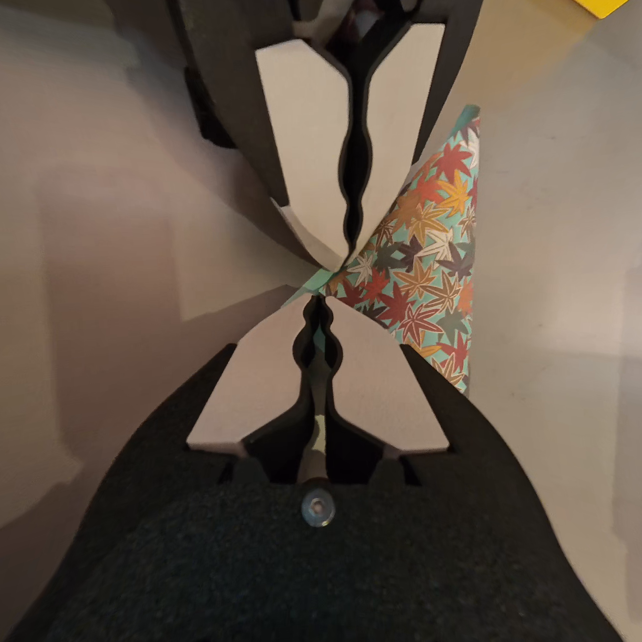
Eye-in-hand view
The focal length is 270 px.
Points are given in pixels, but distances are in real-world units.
[request] how far pixel column 54, row 54 from pixel column 423, row 278
[reply] Roughly 18.7 cm.
[request] Under 8 cm from the camera, pixel column 374, row 439? Reply YES or NO.
[reply] YES.
[request] At what distance from the camera does pixel column 54, row 54 appear?
[reply] Roughly 11.6 cm.
[request] At what distance from the camera does pixel column 423, row 278 appear?
[reply] Roughly 11.8 cm.
[request] Distance of pixel column 86, row 287 from the lens?
[reply] Roughly 11.8 cm.
[request] Quick one: pixel column 180, row 292 or pixel column 211, row 406, which is farther out from the camera?
[reply] Pixel column 180, row 292.
